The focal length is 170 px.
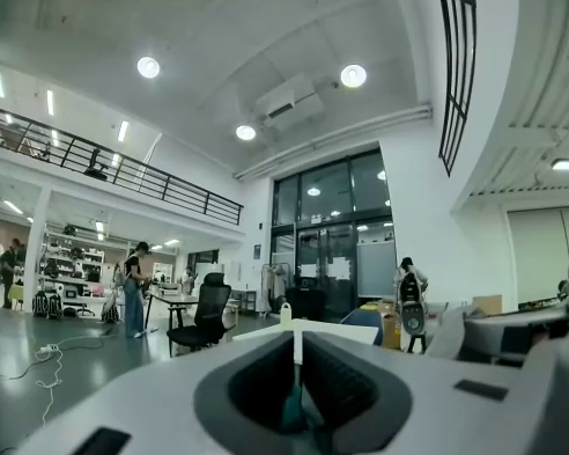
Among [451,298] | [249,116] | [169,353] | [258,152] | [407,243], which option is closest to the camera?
[169,353]

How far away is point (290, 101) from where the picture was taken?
3.363 metres

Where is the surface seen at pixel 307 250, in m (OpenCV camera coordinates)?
(0.596, 0.613, 4.551)

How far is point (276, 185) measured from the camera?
233.10 inches

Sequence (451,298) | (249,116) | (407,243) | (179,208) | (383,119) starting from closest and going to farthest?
(451,298) → (407,243) → (383,119) → (179,208) → (249,116)

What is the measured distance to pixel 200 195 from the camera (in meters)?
4.764

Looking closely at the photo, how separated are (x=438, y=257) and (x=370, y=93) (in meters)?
4.271

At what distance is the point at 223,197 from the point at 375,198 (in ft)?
14.553

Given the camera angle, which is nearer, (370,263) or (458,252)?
(458,252)

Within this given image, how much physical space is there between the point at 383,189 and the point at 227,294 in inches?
155.44

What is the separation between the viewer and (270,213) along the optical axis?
5.443 m

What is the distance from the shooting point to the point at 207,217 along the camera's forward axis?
4.726 m

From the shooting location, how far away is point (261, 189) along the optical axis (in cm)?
574.8

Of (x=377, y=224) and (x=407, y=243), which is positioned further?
(x=377, y=224)

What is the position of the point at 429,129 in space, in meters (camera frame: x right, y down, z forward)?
(3.320, -2.419, 3.066)

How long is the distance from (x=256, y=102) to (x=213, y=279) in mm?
4276

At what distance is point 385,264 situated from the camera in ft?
10.833

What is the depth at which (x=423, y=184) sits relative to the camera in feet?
9.730

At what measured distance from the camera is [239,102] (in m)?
4.425

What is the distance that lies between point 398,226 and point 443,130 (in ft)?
6.796

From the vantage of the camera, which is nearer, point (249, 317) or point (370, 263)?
point (370, 263)

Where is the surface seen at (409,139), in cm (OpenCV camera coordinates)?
(289.1, -215.6, 333.7)

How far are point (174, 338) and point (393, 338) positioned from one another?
2.939 m
